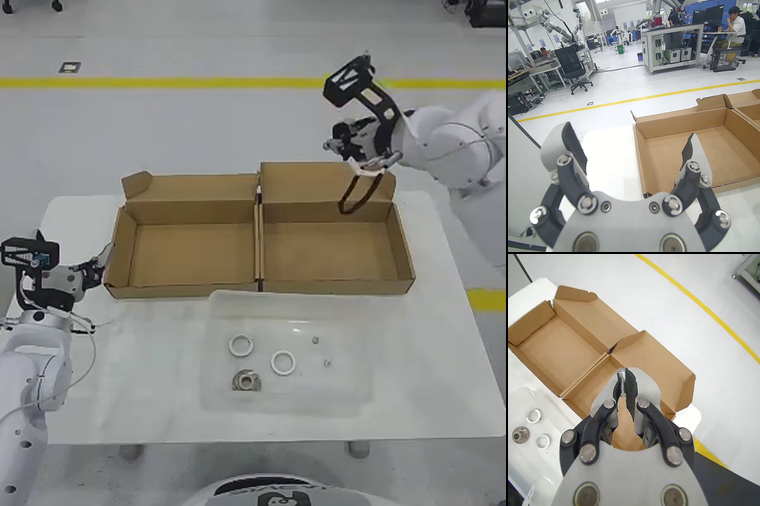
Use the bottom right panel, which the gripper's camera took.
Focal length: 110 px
[request] Is pixel x=694, y=312 at less than 34 inches from the camera? Write 1 for yes and 0 for no.
[reply] 0
[request] Which of the two, pixel x=580, y=344 or pixel x=615, y=302, is further from the camera?
[reply] pixel x=615, y=302
[request] Where along the depth axis is pixel x=516, y=267, counting from the camera, in inches?
[reply] approximately 21.1 inches
[request] Estimate the distance between the camera and pixel x=740, y=430. Answer in inches.
[reply] approximately 51.6 inches
